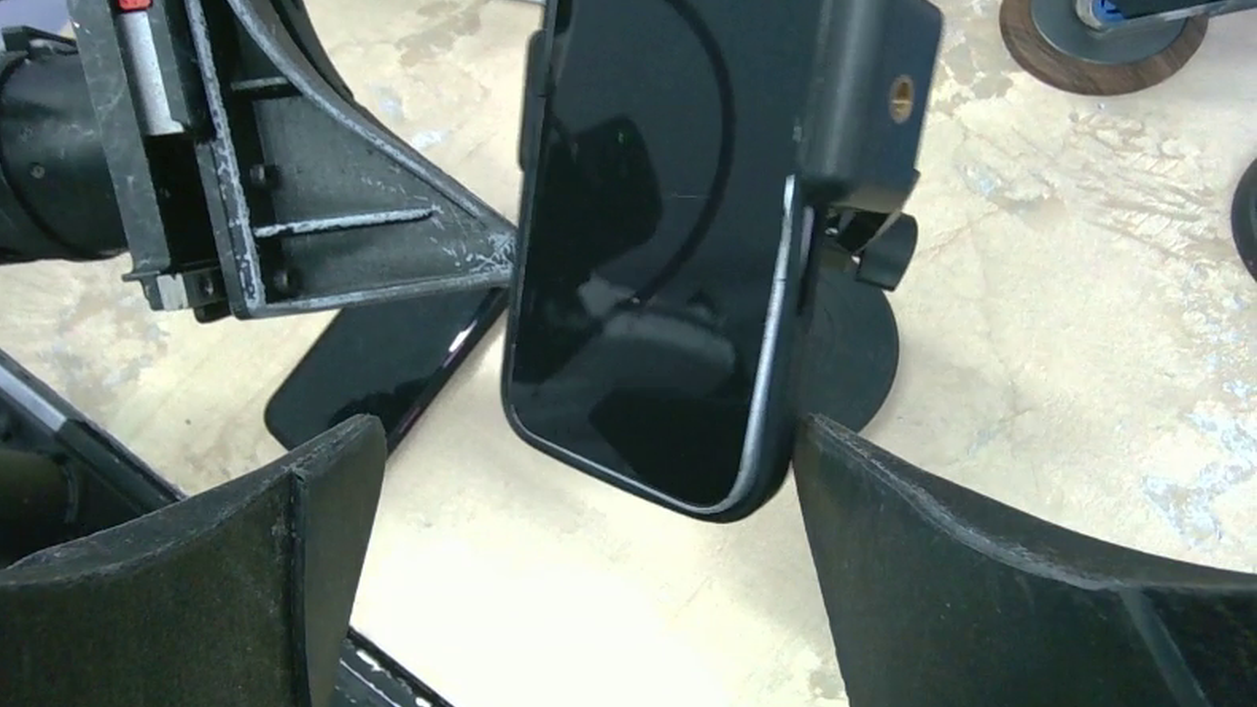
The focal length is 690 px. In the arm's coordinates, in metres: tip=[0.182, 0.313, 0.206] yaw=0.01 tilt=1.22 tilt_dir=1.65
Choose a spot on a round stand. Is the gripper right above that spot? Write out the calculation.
Round stand: at (1090, 61)
Where the gripper would land: (589, 430)
Gap right in the image: about 0.217 m
Gap up in the image: about 0.215 m
Image right, in the arm's axes = (cos(yaw), sin(yaw)) = (cos(0.01), sin(0.01)) = (1.000, 0.010)
Image up, in the arm's axes = (-sin(yaw), cos(yaw)) = (-0.010, 1.000)
Move = gap right * image right + gap up * image up = 0.217 * (1.000, 0.010) + 0.215 * (-0.010, 1.000) = (0.215, 0.217) m
Goal = tip + move = (0.182, 0.313) + (0.215, 0.217) = (0.397, 0.530) m
Distance to move = sqrt(0.215^2 + 0.217^2) = 0.305 m
Lined up (within 0.02 m)? 0.305 >= 0.02, so no
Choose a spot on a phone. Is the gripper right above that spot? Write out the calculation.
Phone: at (392, 347)
Where the gripper would land: (589, 430)
Gap right in the image: about -0.149 m
Gap up in the image: about 0.090 m
Image right, in the arm's axes = (cos(yaw), sin(yaw)) = (cos(0.01), sin(0.01)) = (1.000, 0.010)
Image up, in the arm's axes = (-sin(yaw), cos(yaw)) = (-0.010, 1.000)
Move = gap right * image right + gap up * image up = -0.149 * (1.000, 0.010) + 0.090 * (-0.010, 1.000) = (-0.150, 0.089) m
Goal = tip + move = (0.182, 0.313) + (-0.150, 0.089) = (0.032, 0.402) m
Distance to move = sqrt((-0.150)^2 + 0.089^2) = 0.174 m
Lined up (within 0.02 m)? 0.174 >= 0.02, so no
